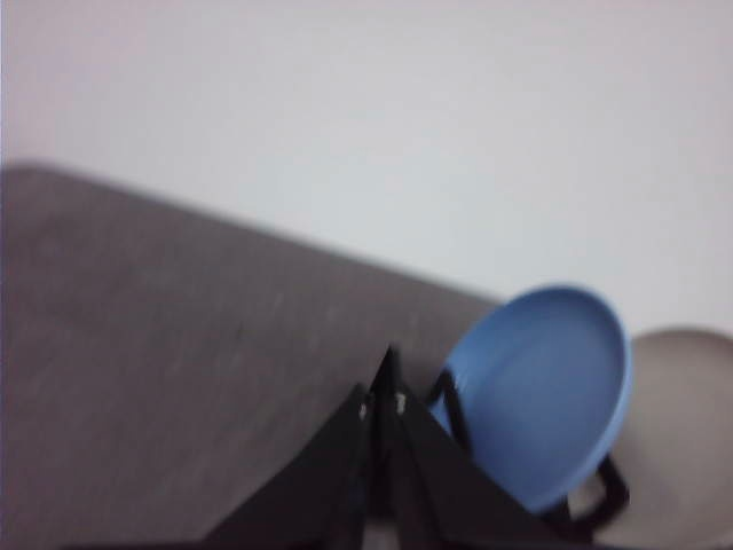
Prompt: How far is point 597,61 away from point 255,85? Use centimeters. Format: JSON
Response: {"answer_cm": 45.3}

Prompt: How far is point 711,406 away from point 604,93? Use centimeters. Format: JSON
Response: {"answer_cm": 45.6}

Prompt: How far is point 444,178 away from point 493,304? Use centimeters. Format: JSON
Response: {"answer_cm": 22.1}

Prompt: What's the camera depth reading for point 493,304? Use centimeters. Format: JSON
Response: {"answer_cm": 83.5}

Prompt: how far past point 711,406 is point 597,61, depth-wise
Use centimeters. Format: JSON
Response: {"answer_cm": 27.1}

Prompt: If I'm looking through this camera, how far away is point 604,93? Use centimeters. Format: JSON
Response: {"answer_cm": 70.8}

